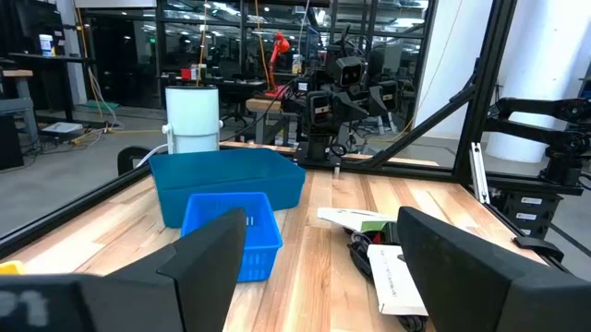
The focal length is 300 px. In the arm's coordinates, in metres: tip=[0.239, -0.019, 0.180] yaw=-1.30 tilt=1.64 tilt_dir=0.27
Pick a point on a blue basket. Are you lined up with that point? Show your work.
Blue basket: at (208, 206)
Going straight down, the gripper lands: below the picture
Error right in the picture ≈ -0.132 m
Error up in the picture ≈ 0.319 m
Picture right, in the arm's axes = (cos(yaw), sin(yaw)) = (cos(-1.30), sin(-1.30)) = (0.267, -0.964)
Picture up, in the arm's axes = (-sin(yaw), cos(yaw)) = (0.964, 0.267)
Move = error right · picture right + error up · picture up = -0.132 · (0.267, -0.964) + 0.319 · (0.964, 0.267) = (0.272, 0.212) m
Target = tip + move = (0.239, -0.019) + (0.272, 0.212) = (0.511, 0.193) m
Distance to move = √(0.272² + 0.212²) = 0.345 m
Lined up (within 0.02 m)? 0.345 ≥ 0.02, so no
